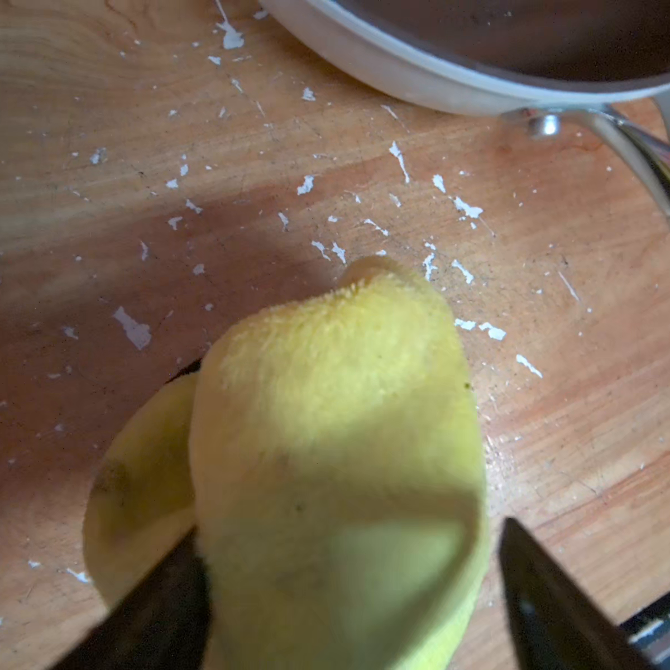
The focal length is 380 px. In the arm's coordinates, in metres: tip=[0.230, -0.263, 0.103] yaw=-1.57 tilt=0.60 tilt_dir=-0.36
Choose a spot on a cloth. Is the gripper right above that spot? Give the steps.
Cloth: at (334, 434)
Going straight down, the gripper lands at: (311, 453)
Gap right in the image ≈ -0.008 m (measured parallel to the ground, though from here the point appears right of the landing spot)
Gap up in the image ≈ 0.027 m
Image right, in the arm's axes = (cos(yaw), sin(yaw)) = (cos(-1.57), sin(-1.57)) = (0.001, -1.000)
Image up, in the arm's axes = (-sin(yaw), cos(yaw)) = (1.000, 0.001)
Move = gap right * image right + gap up * image up = -0.008 * (0.001, -1.000) + 0.027 * (1.000, 0.001) = (0.027, 0.008) m
New position = tip + move = (0.230, -0.263) + (0.027, 0.008) = (0.257, -0.255) m
Length of the move = sqrt(0.027^2 + 0.008^2) = 0.028 m
Lined up (within 0.02 m)? 0.028 >= 0.02, so no
